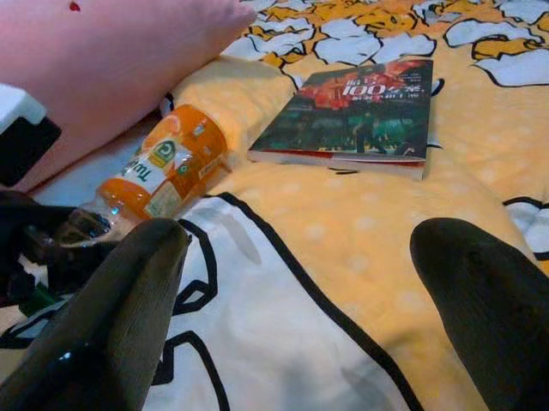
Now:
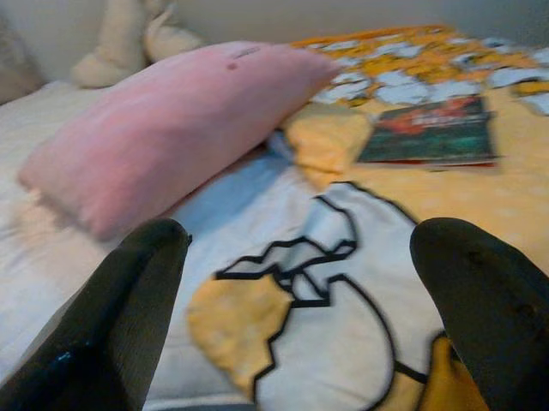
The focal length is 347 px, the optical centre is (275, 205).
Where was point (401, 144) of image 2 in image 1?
[316, 124]
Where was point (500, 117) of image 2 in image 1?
[449, 88]
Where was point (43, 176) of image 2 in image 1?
out of view
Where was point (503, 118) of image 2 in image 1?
[453, 89]
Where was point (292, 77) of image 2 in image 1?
[176, 25]
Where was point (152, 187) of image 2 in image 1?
out of view
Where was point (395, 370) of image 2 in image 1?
out of view
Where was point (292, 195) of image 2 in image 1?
hidden
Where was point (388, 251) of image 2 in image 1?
[247, 305]
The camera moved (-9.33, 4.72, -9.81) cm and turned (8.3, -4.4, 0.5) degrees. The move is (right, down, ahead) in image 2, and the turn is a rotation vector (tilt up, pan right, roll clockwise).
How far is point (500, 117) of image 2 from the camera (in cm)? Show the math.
Same point in image 1: (449, 88)
Lens distortion: small
Without the rotation = (449, 88) rotated by (-8.3, 4.4, -0.5) degrees = (475, 136)
Shift in x = 475 - 500 = -25 px
Pixels from centre = 475 - 275 = 200 px
Depth = (focal length * move right - pixels from centre * move ahead) / shift = (347 * (-9.33) - 200 * (-9.81)) / (-25) = (-3237.51 - (-1962)) / (-25) = -1275.51 / (-25) = 51.0 cm
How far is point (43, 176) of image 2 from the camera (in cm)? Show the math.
Same point in image 1: out of view, so can't triangulate
Depth by eye ≈ 36.9 cm
